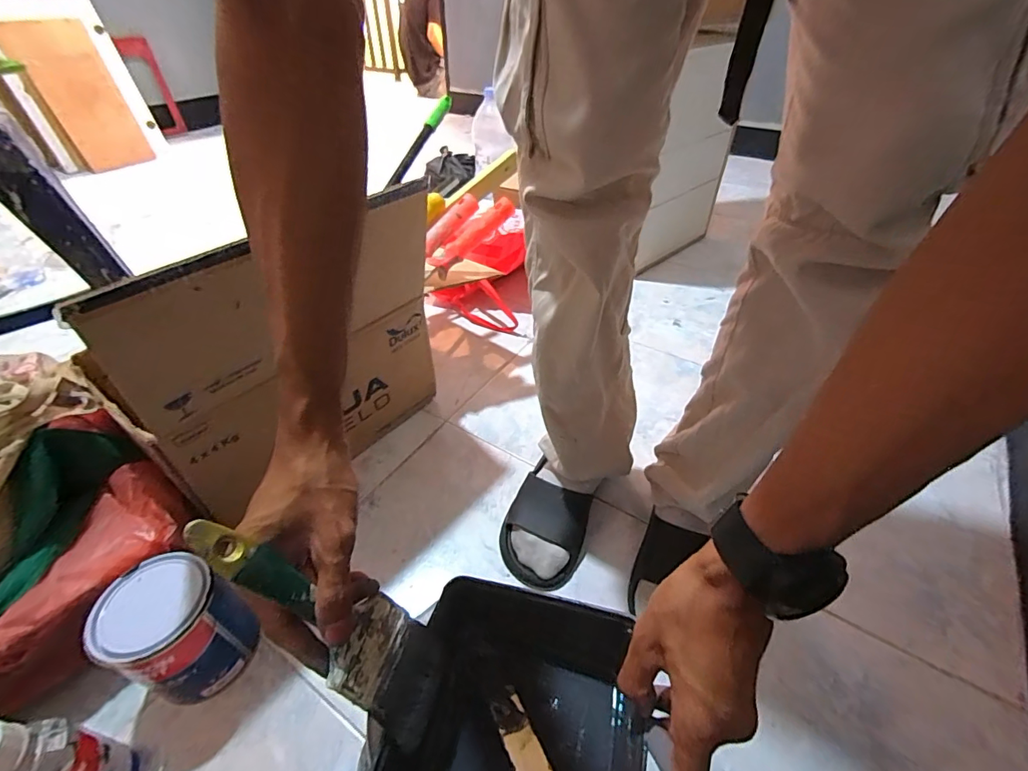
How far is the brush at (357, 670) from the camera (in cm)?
29.9
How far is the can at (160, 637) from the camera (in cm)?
49.7
